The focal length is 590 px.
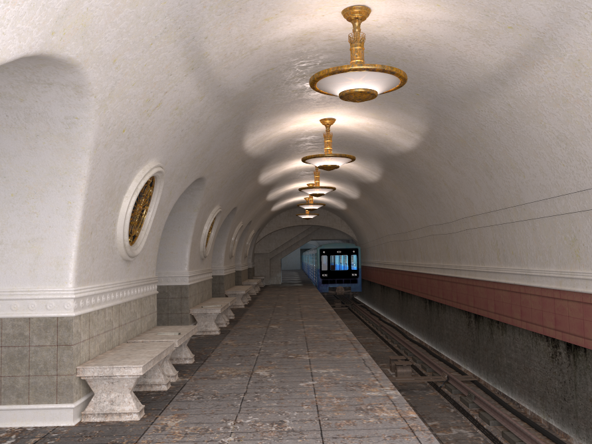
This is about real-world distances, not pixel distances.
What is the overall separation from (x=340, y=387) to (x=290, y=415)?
4.19 ft

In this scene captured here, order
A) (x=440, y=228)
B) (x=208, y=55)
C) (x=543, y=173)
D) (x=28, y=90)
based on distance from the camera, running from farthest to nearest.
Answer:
(x=440, y=228), (x=543, y=173), (x=208, y=55), (x=28, y=90)

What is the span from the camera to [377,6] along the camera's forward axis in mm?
5982

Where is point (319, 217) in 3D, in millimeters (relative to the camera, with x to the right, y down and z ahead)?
(1226, -255, 30099)

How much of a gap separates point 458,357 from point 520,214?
5.38 meters

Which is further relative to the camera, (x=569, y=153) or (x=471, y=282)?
(x=471, y=282)

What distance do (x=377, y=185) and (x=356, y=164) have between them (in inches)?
60.9

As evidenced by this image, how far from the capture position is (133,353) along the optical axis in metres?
6.13

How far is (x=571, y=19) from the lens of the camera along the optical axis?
5.02 metres

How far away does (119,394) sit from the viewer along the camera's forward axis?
18.1 ft

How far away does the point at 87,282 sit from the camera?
580 cm

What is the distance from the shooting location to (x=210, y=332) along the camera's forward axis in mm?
11450

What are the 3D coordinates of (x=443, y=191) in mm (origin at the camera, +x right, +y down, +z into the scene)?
(3005, -629, 11948)

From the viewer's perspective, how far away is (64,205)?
538cm

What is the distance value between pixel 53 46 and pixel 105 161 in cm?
192

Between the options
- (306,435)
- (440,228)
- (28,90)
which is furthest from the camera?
(440,228)

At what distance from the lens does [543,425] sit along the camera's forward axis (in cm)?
845

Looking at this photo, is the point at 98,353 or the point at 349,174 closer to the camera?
the point at 98,353

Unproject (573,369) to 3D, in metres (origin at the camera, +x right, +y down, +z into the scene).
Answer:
(3.66, 1.95, 7.70)

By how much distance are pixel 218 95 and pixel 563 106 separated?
3941 mm

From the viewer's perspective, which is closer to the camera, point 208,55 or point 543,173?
point 208,55

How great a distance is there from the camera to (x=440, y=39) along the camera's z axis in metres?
6.53

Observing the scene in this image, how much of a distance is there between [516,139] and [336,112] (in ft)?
11.8
